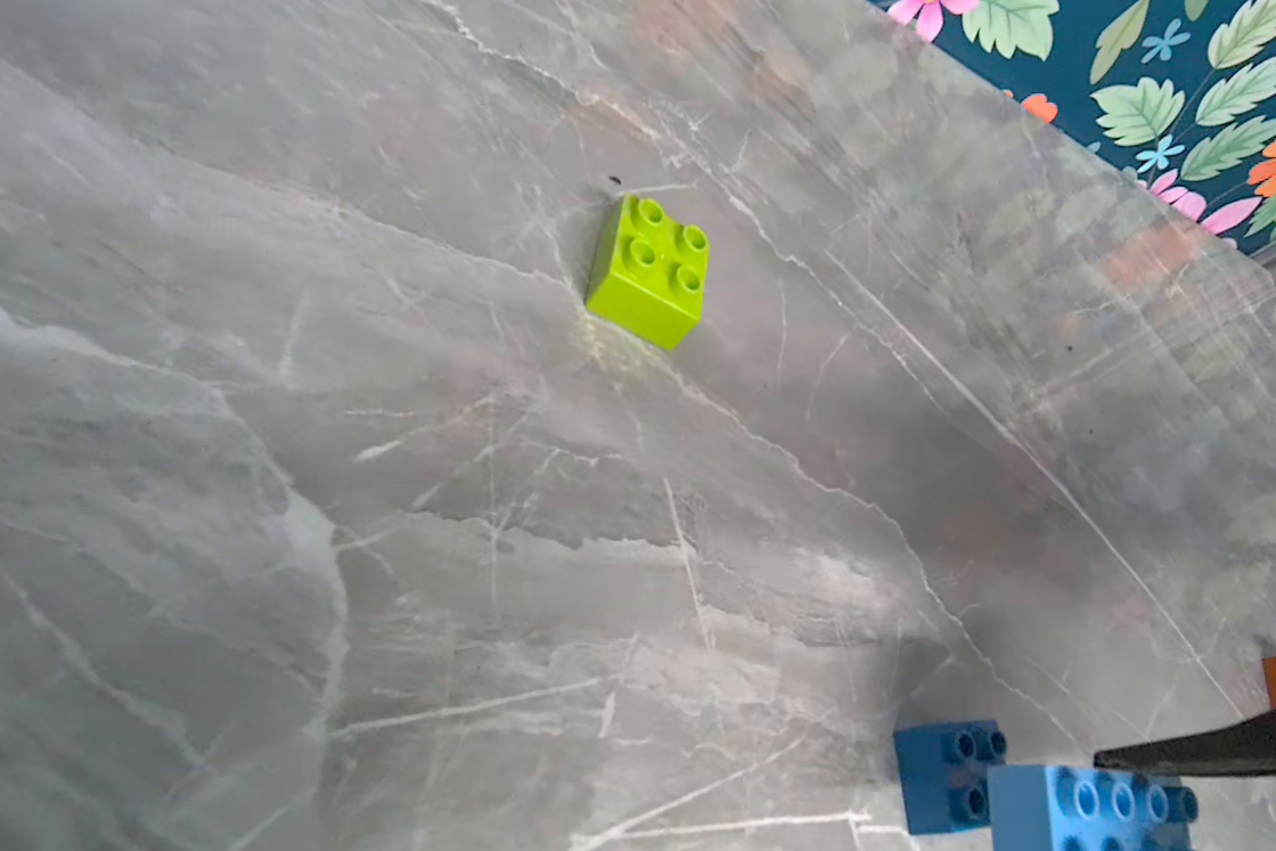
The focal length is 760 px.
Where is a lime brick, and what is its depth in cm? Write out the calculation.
Position in the image: (648, 267)
Opposite edges: (626, 328), (678, 223)
Size in the image = sqrt((678 - 626)**2 + (328 - 223)**2) = 117 px
True size ~ 3.6 cm
Depth = focal length * true size / size in the image = 760 * 3.6 / 117 = 23.4 cm
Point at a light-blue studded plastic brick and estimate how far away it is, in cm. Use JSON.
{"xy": [1089, 832], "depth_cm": 19.1}
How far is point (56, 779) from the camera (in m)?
0.140
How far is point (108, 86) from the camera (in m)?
0.183
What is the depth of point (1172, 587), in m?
0.403
